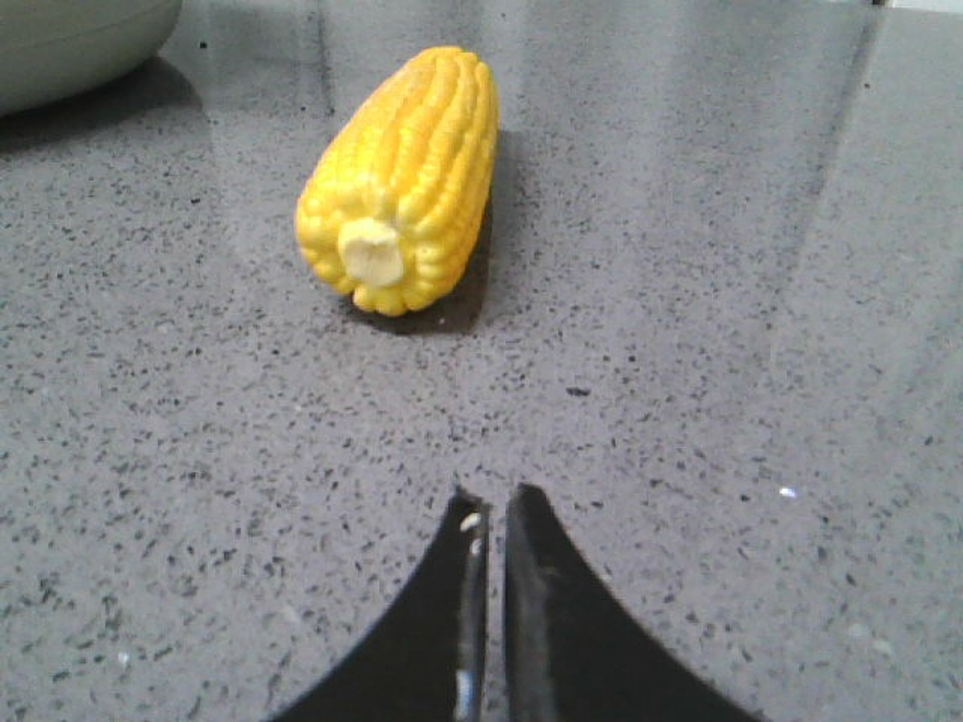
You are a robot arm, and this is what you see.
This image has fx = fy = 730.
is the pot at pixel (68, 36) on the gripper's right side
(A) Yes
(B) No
B
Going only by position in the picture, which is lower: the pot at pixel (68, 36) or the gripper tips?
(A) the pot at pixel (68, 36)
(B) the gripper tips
B
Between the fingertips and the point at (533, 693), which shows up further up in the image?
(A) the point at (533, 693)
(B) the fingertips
B
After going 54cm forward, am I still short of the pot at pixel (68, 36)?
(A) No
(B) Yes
A
